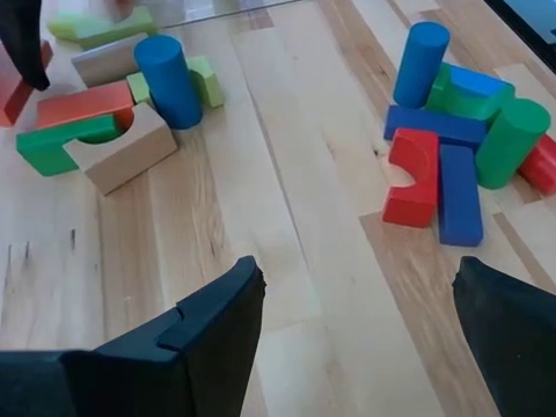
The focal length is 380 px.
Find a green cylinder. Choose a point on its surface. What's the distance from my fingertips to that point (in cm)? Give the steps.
Where the fingertips would meet: pixel (358, 277), depth ≈ 11.0 cm
Green cylinder: pixel (521, 123), depth ≈ 22.5 cm
Forward = object depth - fingertip depth = 22.5 - 11.0 = 11.5 cm
Right of the fingertips ≈ 11.0 cm
Down from the fingertips ≈ -7.3 cm
Distance = sqrt(forward^2 + right^2 + down^2) = sqrt(11.5^2 + 11.0^2 + (-7.3)^2) = 17.5 cm
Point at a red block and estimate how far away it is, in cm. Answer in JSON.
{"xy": [410, 203], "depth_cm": 23.1}
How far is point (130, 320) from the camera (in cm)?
21.3
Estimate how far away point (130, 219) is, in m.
0.25
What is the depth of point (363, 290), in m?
0.23
